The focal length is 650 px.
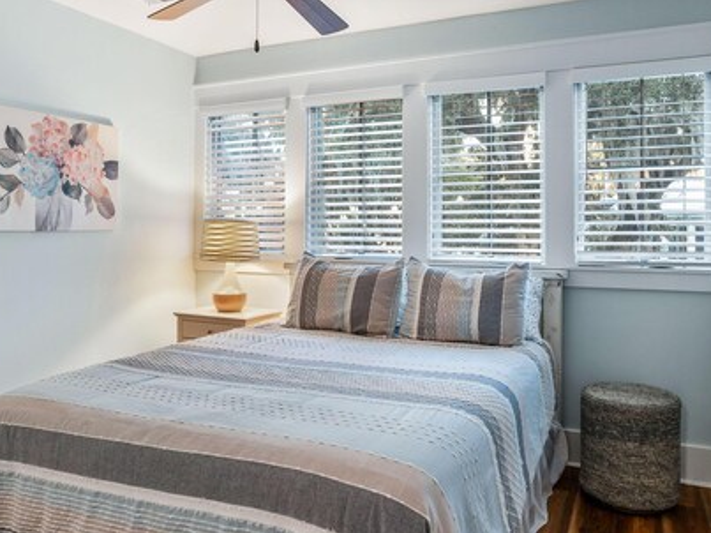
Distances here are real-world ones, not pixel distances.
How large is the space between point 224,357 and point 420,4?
2.31 metres

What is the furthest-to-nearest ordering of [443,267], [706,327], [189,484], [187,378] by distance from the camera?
[443,267] → [706,327] → [187,378] → [189,484]

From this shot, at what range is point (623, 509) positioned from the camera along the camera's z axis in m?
3.02

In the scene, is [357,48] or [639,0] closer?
[639,0]

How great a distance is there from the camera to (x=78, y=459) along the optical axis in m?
1.84

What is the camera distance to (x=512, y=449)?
7.10 feet

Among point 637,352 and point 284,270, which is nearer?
point 637,352

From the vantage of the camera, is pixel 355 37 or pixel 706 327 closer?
pixel 706 327

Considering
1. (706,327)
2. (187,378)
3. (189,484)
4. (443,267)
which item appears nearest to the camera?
(189,484)

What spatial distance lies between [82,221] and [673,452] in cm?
341

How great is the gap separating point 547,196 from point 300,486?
2.64 meters

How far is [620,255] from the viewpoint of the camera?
3.55 metres

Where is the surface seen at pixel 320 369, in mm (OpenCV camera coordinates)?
(-141, 409, 2543)

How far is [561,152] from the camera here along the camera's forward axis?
3.66 meters

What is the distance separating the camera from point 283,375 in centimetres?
245

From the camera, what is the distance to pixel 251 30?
13.7 ft

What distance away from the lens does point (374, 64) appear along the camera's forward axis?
417 centimetres

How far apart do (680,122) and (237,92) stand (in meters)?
2.88

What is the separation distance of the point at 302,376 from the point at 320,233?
6.90 feet

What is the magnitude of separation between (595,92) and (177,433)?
295 cm

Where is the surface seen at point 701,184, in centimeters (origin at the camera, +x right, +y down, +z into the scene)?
(179, -42, 339)

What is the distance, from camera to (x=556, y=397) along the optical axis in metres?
3.48

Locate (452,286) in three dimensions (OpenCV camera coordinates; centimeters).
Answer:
(50, 11, 335)
